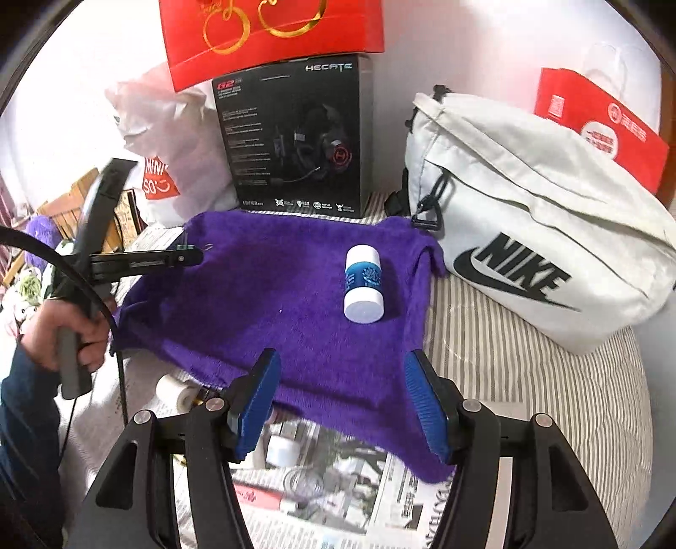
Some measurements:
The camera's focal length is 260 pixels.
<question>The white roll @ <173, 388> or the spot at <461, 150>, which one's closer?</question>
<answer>white roll @ <173, 388></answer>
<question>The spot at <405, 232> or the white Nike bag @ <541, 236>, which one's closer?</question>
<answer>white Nike bag @ <541, 236></answer>
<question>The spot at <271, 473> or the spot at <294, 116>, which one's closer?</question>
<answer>spot at <271, 473></answer>
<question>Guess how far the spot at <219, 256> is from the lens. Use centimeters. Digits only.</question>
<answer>32.2</answer>
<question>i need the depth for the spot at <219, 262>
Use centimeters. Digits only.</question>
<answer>31.5</answer>
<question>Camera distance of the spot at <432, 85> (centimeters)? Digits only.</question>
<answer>27.1</answer>
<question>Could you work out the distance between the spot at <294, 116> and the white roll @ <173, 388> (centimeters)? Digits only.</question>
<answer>33.1</answer>
